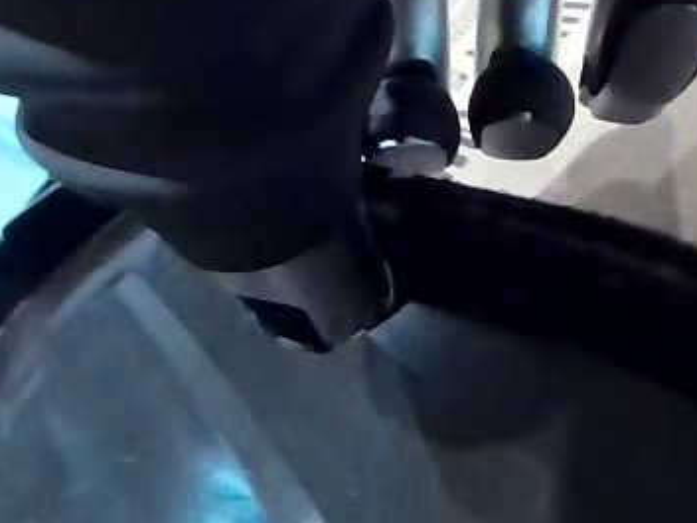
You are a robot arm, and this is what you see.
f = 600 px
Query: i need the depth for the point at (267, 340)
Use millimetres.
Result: Roughly 132 mm.
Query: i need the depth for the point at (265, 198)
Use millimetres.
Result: Roughly 74 mm.
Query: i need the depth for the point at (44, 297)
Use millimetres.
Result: Roughly 187 mm.
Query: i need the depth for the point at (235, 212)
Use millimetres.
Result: Roughly 74 mm.
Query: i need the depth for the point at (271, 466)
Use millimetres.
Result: Roughly 121 mm.
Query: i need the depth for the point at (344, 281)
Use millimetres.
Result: Roughly 83 mm.
